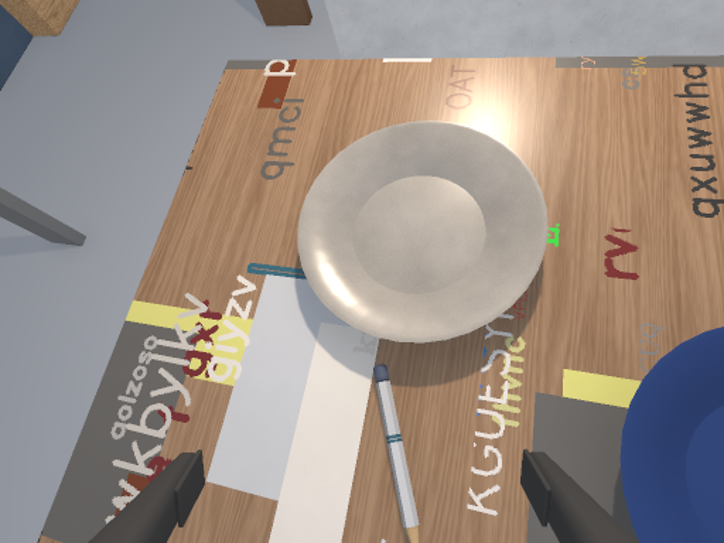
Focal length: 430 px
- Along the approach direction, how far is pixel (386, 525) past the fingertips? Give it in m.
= 0.086
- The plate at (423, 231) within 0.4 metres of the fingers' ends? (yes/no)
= Yes.
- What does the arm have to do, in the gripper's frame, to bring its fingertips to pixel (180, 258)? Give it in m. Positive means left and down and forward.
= [+0.128, -0.015, +0.199]
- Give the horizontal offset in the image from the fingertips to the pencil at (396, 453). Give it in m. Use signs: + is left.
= -0.018
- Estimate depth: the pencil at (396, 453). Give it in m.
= 0.219
